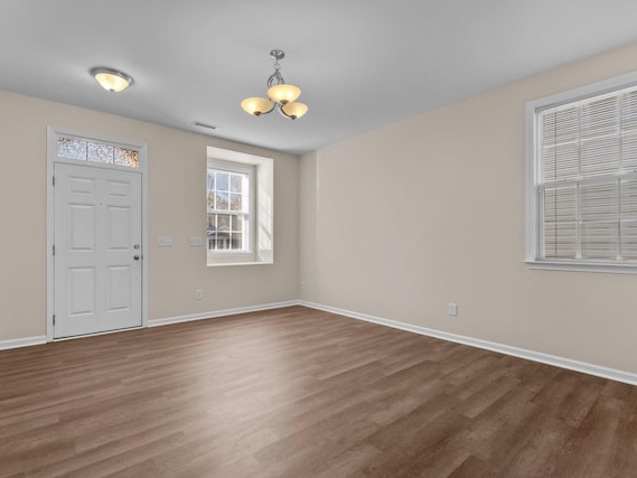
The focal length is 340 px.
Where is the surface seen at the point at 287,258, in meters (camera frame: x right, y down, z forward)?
(-0.56, 0.34, 6.04)

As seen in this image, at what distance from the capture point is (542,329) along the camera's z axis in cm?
325

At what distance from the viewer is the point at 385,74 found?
325 centimetres

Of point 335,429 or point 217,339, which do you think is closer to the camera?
point 335,429

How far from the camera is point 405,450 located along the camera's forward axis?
1.84 meters

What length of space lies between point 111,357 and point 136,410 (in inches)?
51.9

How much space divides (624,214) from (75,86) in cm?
521

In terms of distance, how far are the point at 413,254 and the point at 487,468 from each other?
9.24 feet

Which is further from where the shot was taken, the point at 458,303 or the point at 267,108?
the point at 458,303

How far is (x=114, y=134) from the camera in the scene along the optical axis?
4.19 m

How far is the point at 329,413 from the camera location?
7.27ft

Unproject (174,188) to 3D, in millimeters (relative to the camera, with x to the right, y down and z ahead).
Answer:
(-2013, -700, 4691)

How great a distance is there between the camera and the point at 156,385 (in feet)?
8.59

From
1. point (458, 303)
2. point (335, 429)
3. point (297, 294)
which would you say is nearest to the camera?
point (335, 429)

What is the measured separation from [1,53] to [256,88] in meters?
2.14

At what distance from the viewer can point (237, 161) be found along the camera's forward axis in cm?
586

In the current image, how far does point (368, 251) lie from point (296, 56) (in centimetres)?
282

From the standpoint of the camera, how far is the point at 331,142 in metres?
5.40

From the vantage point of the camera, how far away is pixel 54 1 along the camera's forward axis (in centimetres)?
220

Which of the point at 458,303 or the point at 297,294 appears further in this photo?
the point at 297,294

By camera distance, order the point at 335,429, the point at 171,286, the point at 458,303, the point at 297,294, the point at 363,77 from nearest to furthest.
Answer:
the point at 335,429, the point at 363,77, the point at 458,303, the point at 171,286, the point at 297,294

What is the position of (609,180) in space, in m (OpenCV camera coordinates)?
(2.47, -0.50, 3.00)

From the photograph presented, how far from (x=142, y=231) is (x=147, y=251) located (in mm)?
270
